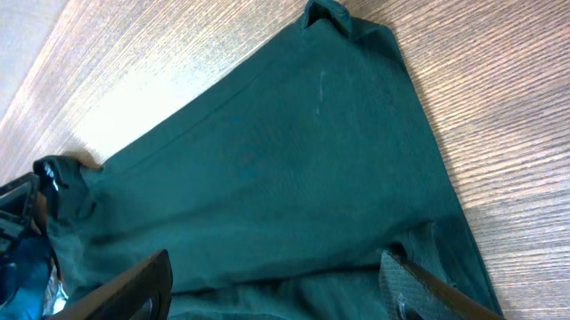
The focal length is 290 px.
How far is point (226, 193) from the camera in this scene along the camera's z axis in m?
0.276

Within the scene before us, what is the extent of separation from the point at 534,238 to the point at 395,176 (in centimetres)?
8.2

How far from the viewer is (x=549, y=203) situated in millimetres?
158

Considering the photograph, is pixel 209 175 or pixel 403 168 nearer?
pixel 403 168

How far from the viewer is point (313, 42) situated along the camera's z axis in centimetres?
21.1

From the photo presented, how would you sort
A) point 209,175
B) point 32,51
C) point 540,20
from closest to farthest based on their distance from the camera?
point 540,20, point 209,175, point 32,51

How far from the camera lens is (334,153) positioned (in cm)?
21.6

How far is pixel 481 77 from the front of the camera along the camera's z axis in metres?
0.165

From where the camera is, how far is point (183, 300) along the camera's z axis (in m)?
0.325

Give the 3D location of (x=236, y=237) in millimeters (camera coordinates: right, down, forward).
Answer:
(-44, 76, 278)

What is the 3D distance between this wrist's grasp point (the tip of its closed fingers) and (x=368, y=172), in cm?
13.0

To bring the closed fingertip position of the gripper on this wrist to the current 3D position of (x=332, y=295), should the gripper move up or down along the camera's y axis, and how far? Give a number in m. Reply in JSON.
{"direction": "down", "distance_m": 0.074}

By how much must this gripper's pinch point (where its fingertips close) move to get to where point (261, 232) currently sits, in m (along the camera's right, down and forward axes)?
(-0.019, 0.032, 0.167)

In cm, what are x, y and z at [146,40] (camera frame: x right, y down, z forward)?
(-14.2, -12.5, 30.1)

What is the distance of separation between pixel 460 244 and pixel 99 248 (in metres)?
0.447

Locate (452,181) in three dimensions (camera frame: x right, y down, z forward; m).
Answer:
(0.107, 0.014, 0.180)

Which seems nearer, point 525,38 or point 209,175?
point 525,38

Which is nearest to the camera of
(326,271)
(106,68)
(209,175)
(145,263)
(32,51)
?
(145,263)

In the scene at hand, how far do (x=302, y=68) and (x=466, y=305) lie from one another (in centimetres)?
18.9

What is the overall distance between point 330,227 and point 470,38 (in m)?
0.155

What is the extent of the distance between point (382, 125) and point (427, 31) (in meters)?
0.063

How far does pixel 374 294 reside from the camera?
0.212 m

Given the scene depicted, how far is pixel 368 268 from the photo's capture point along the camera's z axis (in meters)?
0.217

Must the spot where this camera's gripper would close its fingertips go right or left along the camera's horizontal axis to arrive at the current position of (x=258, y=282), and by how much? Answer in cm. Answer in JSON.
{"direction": "left", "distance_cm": 2.2}

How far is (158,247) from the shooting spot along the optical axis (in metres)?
0.344

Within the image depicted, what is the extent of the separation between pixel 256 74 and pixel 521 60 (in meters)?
0.174
